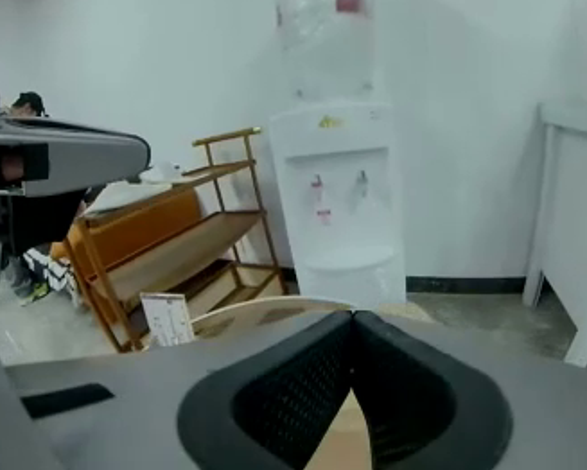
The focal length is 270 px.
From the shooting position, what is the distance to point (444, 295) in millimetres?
1098

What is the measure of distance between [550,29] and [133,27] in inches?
78.61

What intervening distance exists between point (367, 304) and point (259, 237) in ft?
2.402

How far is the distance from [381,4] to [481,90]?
46.3 centimetres

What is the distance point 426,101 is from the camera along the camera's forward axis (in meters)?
0.763

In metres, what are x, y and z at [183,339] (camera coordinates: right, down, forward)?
(-0.189, 0.182, 0.467)

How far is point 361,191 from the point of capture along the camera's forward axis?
0.632 metres

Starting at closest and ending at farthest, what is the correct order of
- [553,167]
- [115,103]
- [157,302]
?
[157,302] < [553,167] < [115,103]

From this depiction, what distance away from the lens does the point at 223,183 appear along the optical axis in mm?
1356

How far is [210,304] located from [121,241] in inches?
18.41

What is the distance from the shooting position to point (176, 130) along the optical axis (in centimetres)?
134.1

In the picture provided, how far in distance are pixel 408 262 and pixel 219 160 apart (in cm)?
98.1

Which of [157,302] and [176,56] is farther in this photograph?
[176,56]

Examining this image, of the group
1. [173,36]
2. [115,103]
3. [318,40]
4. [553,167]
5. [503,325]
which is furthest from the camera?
[115,103]

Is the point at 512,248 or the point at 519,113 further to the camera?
the point at 512,248

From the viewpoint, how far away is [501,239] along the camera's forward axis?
0.859 m

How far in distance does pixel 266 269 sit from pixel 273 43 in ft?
3.317

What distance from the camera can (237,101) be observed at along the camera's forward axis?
1.100 metres

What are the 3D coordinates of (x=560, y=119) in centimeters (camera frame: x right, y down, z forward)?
(76.5, -30.5, 49.6)

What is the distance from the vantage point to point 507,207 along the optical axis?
0.797 meters

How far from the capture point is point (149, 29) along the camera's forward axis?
3.808 ft

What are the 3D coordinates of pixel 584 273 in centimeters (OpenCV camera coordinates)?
(76.9, 15.4, 49.2)

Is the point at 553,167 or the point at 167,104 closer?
the point at 553,167
